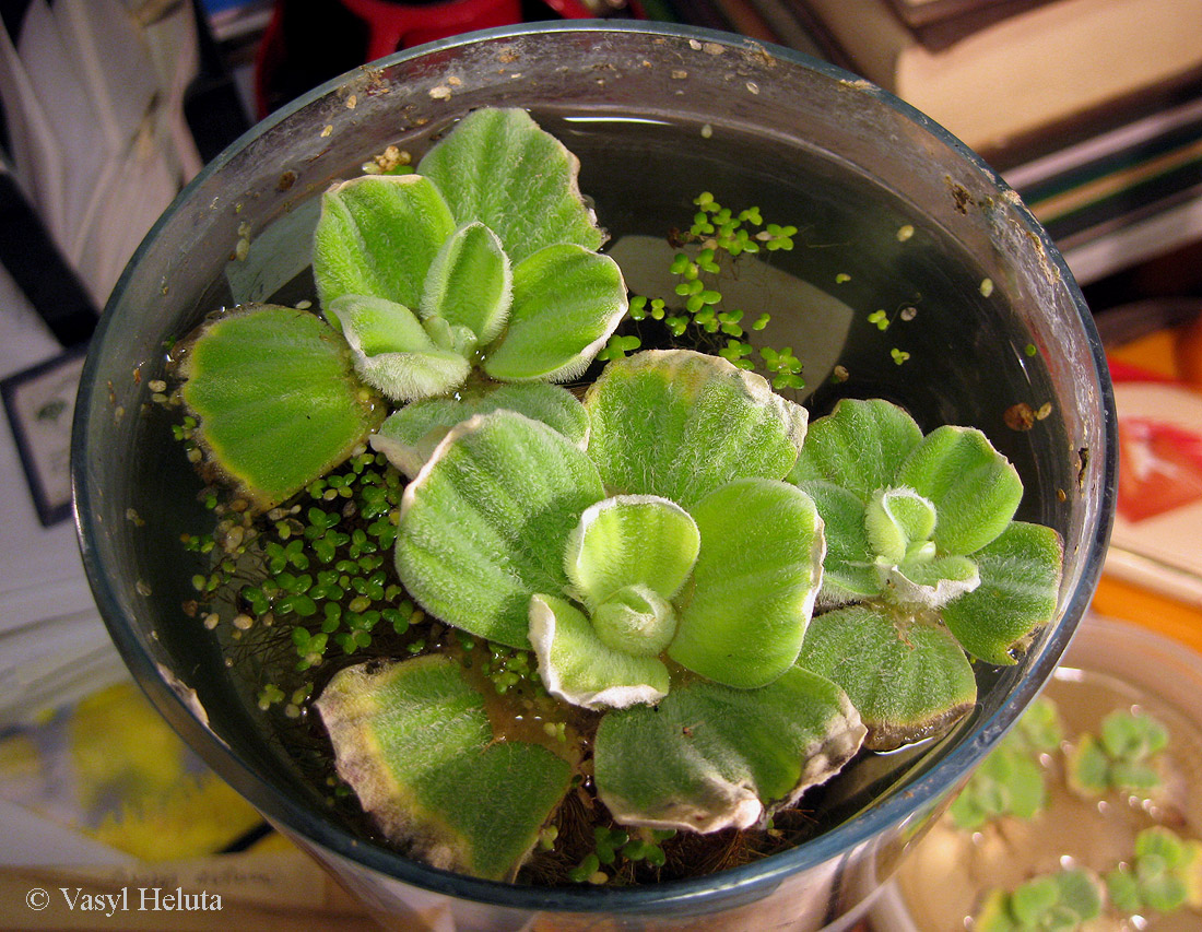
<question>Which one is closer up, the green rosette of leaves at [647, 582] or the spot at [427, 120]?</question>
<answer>the green rosette of leaves at [647, 582]</answer>
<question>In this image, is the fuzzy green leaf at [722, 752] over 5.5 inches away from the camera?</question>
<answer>yes</answer>
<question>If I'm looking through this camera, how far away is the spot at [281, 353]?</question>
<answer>8.4 inches</answer>
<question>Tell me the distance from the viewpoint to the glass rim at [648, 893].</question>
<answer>6.3 inches</answer>
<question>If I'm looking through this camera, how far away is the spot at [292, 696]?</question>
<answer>8.1 inches</answer>
